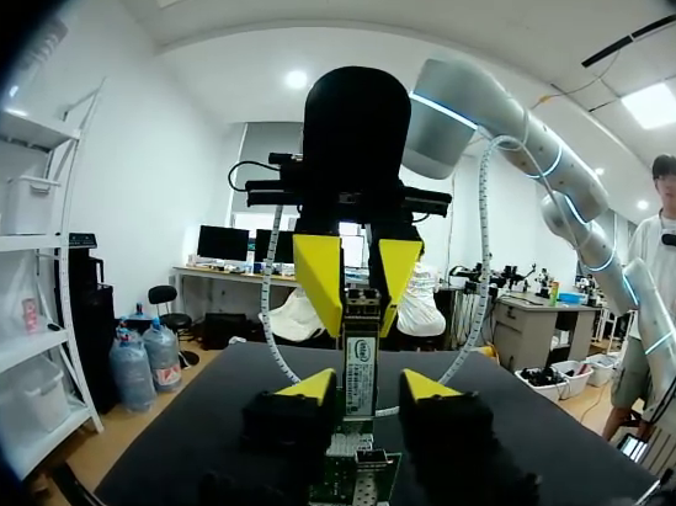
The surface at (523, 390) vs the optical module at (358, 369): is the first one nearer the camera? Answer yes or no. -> No
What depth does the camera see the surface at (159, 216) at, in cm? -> Depth: 198.1 cm.
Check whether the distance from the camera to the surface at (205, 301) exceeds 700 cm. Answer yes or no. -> No
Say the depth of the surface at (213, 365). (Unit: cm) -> Roughly 46.4 cm.
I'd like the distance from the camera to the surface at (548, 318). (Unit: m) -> The depth is 1.457 m.
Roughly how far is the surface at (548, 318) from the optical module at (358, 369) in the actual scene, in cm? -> Looks like 214.2 cm.
